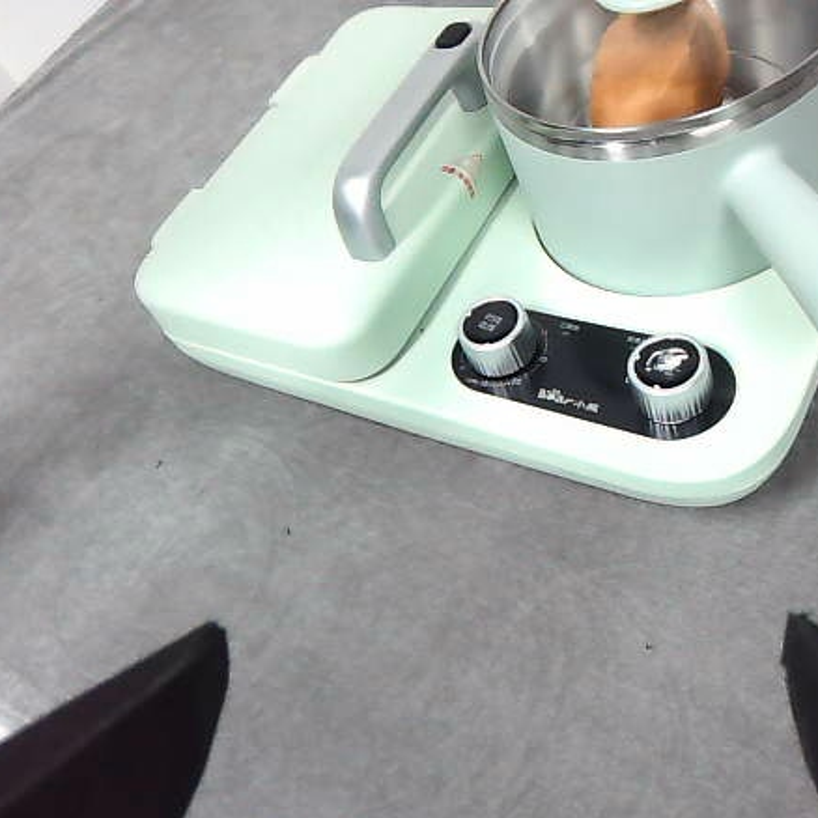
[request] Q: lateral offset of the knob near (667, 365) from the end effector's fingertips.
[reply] 68 mm to the right.
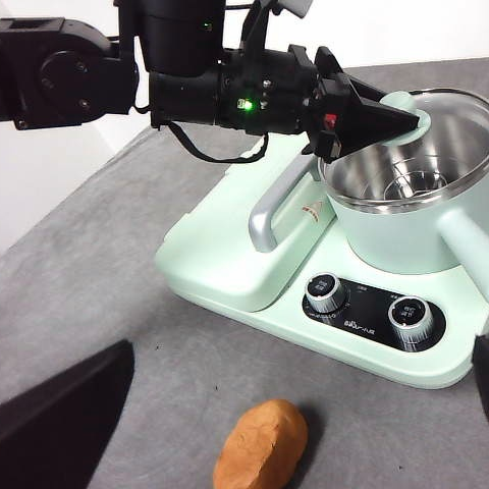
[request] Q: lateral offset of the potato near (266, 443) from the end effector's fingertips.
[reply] 29 mm to the left.
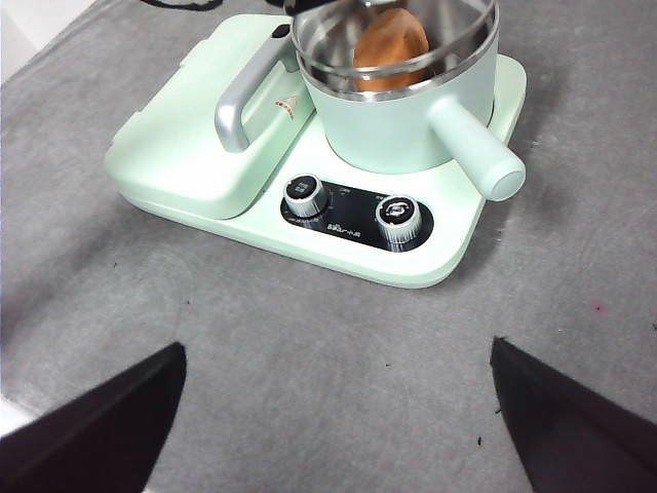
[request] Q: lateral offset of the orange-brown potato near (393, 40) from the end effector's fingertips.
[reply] 43 mm to the right.
